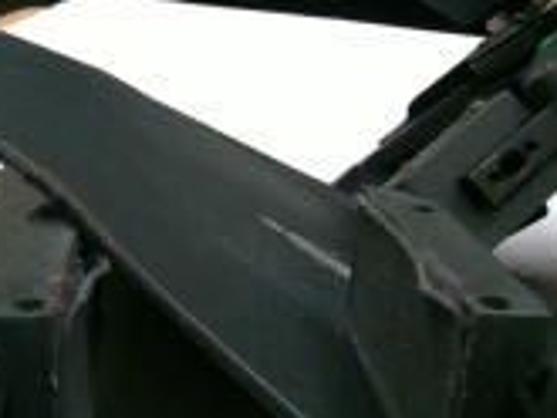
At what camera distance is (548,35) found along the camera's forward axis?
0.204 m

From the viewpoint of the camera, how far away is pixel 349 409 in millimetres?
90

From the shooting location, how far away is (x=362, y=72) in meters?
0.464

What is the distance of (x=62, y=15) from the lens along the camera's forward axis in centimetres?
57.1

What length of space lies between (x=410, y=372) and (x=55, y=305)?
0.041 meters

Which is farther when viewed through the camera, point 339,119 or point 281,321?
point 339,119

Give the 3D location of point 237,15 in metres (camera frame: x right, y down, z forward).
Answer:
(-0.033, -0.149, 0.564)

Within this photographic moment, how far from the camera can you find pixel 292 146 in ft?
1.246

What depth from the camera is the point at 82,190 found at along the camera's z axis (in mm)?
98

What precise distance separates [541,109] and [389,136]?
8.1 cm

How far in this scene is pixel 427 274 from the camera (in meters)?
0.084

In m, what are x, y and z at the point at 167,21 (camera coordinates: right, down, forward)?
(-0.086, -0.142, 0.551)

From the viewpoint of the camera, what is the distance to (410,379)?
0.283 feet

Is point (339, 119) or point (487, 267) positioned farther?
point (339, 119)

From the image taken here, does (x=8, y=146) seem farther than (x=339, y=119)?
No

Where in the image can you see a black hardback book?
(150, 173)

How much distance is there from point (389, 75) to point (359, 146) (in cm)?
9.8
